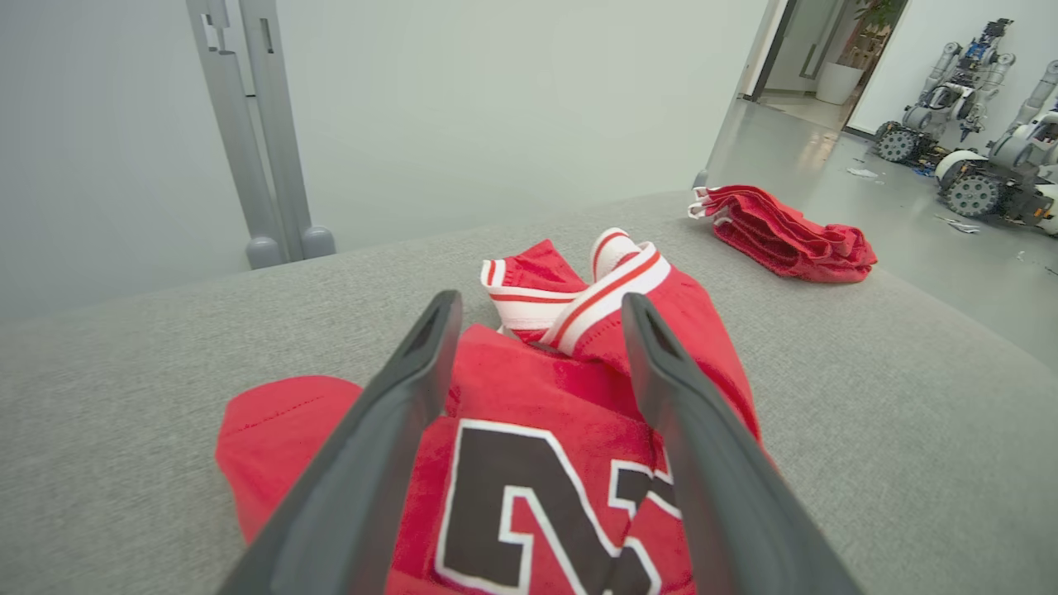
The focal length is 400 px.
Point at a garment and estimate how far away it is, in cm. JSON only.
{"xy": [806, 250], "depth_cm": 35.2}
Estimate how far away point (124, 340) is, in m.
0.215
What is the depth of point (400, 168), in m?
0.609
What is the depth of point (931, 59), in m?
2.686
